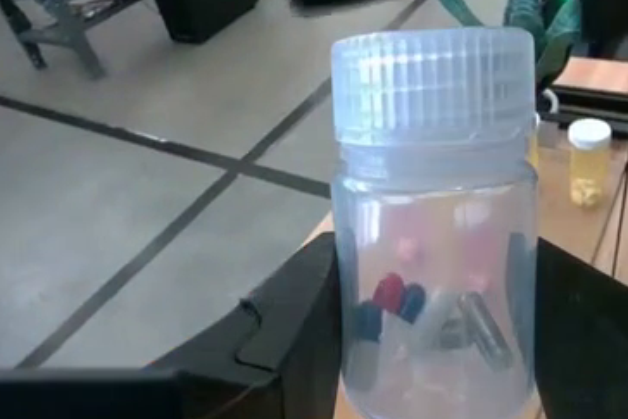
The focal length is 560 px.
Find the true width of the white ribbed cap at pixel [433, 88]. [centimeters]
1.7 centimetres.

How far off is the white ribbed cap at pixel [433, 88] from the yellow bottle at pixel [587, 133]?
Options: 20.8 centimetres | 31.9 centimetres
31.9 centimetres

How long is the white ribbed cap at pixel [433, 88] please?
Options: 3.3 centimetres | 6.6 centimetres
3.3 centimetres

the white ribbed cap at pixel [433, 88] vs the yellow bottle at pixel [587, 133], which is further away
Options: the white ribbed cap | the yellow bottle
the yellow bottle

